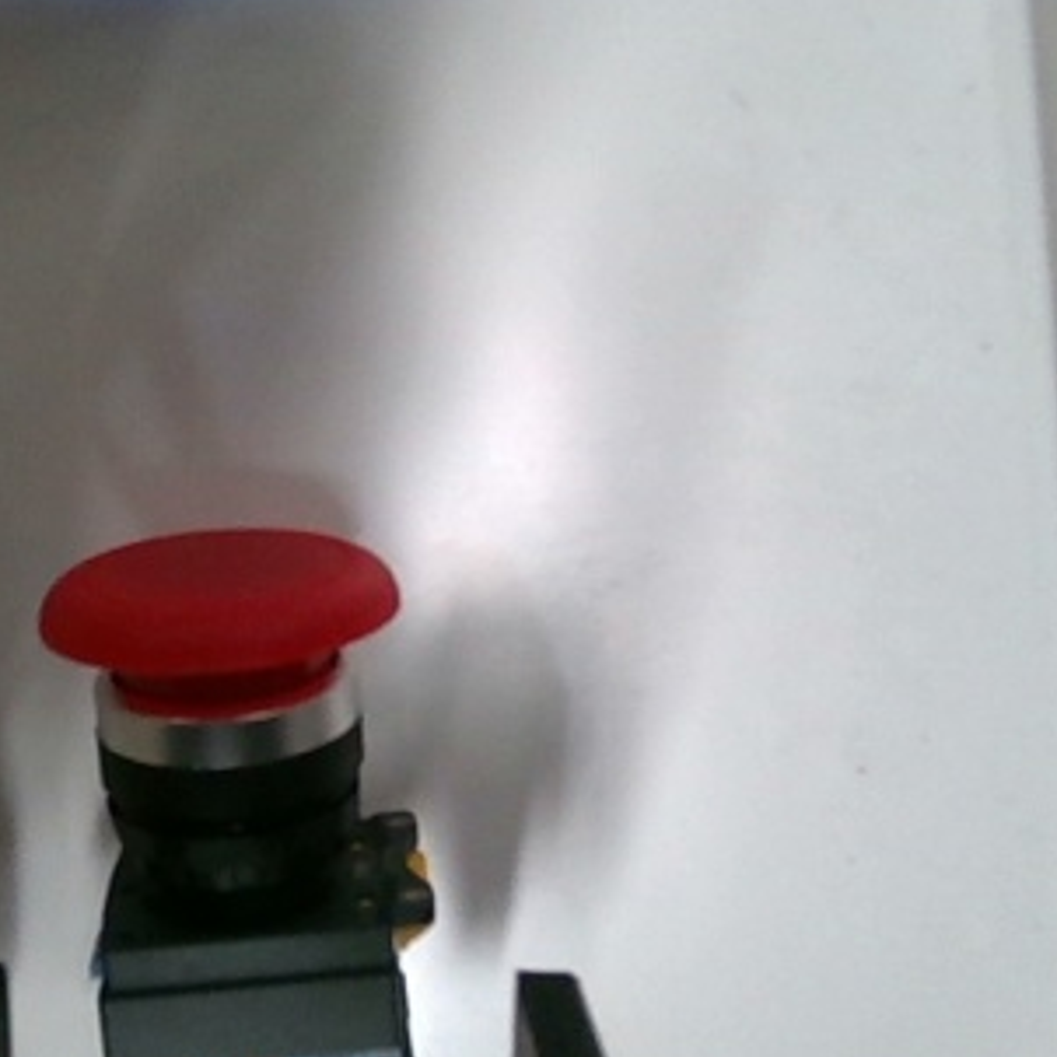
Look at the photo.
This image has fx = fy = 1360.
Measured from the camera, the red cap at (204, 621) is 14 cm away.
